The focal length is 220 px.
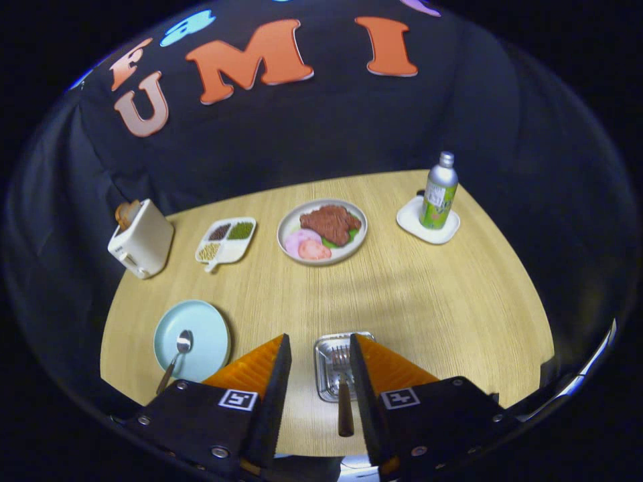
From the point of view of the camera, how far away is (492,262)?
35.3cm

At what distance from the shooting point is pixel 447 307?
319mm

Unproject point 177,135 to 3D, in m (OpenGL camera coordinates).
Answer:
(-0.475, 0.408, -0.527)

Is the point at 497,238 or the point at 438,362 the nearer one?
the point at 438,362

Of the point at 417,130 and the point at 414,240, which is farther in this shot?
the point at 417,130

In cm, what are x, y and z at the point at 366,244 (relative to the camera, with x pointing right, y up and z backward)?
(9.4, -0.9, -45.9)

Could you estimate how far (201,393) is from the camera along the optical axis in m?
0.06

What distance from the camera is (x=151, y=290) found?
1.569 feet

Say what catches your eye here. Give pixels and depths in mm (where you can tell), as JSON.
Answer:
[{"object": "divided dish", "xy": [226, 241], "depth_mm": 543}, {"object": "bottle", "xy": [439, 193], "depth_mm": 382}, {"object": "toaster", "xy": [142, 241], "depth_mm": 447}, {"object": "wooden worktop", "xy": [421, 302], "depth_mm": 338}, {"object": "light blue plate", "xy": [206, 327], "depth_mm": 360}, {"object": "wire cutlery holder", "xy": [328, 375]}]

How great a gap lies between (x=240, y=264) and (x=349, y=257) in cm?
25.2

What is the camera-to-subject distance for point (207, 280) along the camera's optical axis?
0.47 m

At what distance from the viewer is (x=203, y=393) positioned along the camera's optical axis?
2.26 inches

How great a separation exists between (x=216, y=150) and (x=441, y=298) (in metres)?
0.76

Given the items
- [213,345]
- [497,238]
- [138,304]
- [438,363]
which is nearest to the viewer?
[438,363]

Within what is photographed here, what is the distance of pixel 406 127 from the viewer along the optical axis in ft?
1.74

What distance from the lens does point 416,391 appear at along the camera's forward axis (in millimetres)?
62

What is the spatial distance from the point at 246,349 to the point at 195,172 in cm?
68.9

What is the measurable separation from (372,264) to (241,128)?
56.6cm
